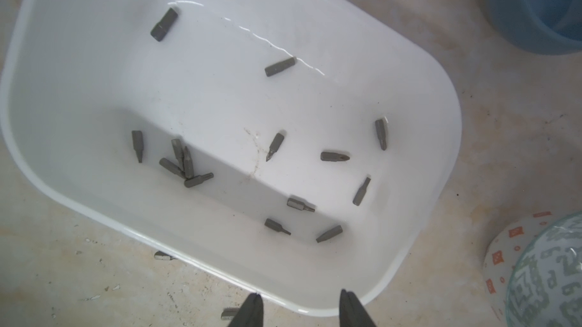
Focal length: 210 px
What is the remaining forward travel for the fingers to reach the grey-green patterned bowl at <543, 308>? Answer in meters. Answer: Roughly 0.024 meters.
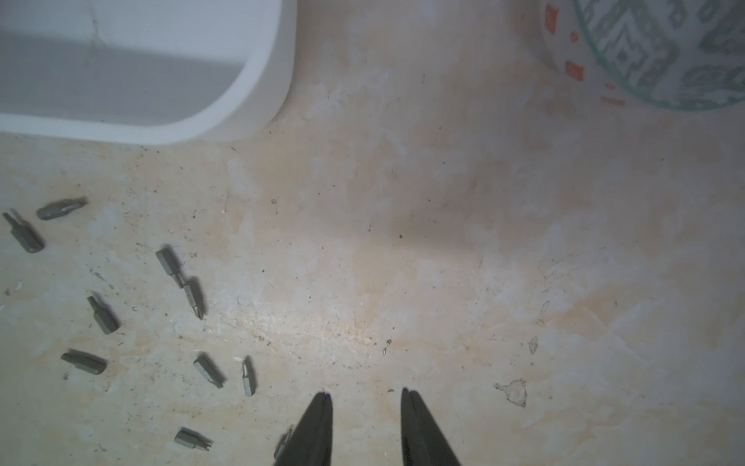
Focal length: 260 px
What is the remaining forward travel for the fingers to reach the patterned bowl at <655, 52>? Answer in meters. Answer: Roughly 0.099 meters.
